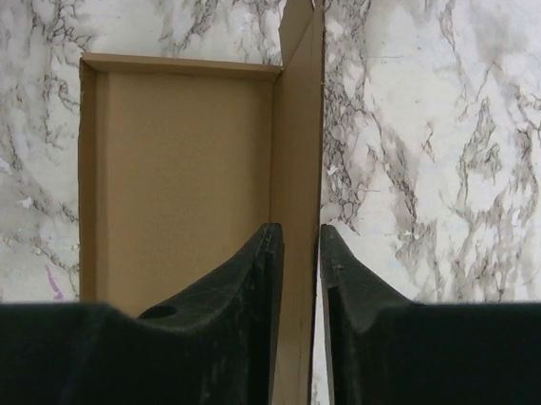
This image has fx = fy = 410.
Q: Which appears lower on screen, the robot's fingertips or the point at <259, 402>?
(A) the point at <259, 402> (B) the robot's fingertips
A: A
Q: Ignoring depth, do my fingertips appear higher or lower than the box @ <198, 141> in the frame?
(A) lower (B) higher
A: A
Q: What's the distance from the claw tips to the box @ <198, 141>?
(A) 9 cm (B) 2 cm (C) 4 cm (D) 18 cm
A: D
